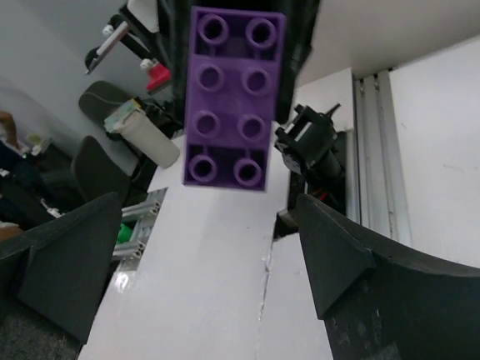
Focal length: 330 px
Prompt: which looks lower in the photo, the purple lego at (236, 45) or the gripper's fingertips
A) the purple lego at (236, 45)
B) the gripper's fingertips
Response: B

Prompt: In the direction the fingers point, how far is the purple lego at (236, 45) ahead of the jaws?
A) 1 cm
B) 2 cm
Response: B

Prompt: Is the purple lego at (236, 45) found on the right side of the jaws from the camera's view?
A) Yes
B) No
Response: A

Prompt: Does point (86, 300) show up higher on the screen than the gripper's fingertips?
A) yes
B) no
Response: B

